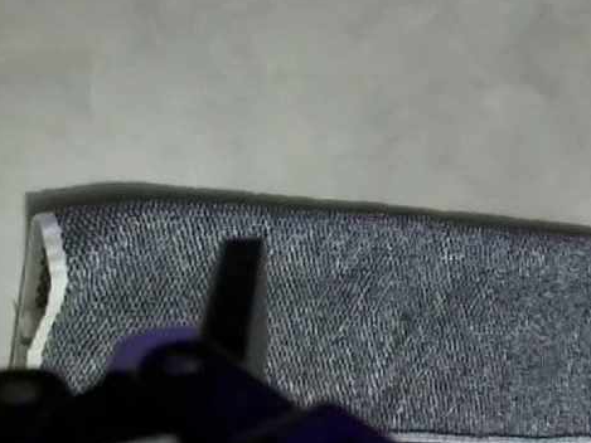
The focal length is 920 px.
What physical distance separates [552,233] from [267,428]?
0.51 meters

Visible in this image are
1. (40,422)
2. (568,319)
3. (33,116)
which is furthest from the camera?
(568,319)

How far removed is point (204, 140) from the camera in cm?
48.9

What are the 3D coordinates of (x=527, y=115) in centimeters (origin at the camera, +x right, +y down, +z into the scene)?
(14.1, -6.5, 55.0)

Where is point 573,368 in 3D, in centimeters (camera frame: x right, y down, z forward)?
(18.4, 9.6, 60.5)

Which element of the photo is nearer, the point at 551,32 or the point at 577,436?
the point at 551,32

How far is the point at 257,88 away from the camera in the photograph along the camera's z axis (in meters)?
0.49

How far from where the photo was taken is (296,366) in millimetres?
535

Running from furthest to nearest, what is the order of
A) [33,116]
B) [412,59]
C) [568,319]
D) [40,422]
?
[568,319] > [412,59] > [33,116] > [40,422]

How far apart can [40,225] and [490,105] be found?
0.26m

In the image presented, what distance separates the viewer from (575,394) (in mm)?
612

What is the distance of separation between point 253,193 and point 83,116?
100mm

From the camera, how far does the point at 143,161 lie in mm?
481

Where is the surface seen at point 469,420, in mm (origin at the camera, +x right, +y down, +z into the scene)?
(110, 125, 584)

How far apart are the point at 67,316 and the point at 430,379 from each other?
219 mm

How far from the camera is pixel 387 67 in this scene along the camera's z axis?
509mm

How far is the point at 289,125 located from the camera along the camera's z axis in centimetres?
50.1

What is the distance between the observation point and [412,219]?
0.54 m

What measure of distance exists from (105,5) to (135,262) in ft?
0.43

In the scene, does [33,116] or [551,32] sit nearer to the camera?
[33,116]

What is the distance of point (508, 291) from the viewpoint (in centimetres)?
56.9

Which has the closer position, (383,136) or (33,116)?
(33,116)

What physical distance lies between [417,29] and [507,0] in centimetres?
5.9
